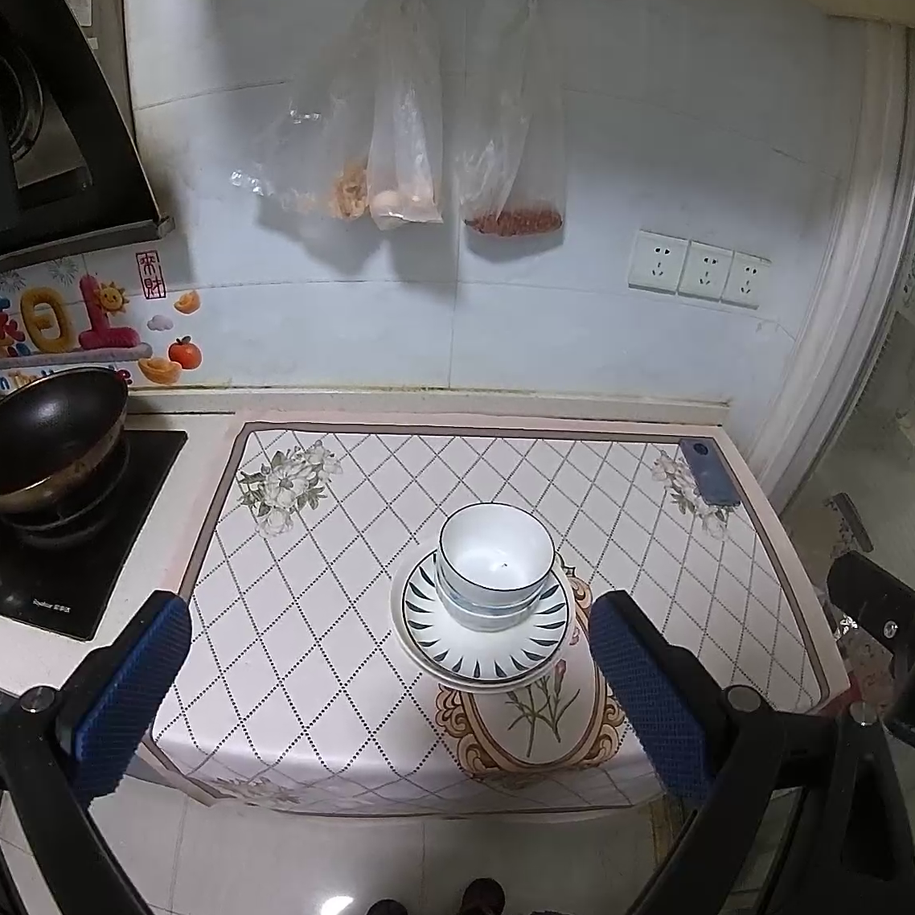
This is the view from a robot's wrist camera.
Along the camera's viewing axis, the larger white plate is 0.469 metres out.
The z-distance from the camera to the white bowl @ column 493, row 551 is 0.509 metres.
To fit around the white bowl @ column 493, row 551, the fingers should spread 0.113 metres.
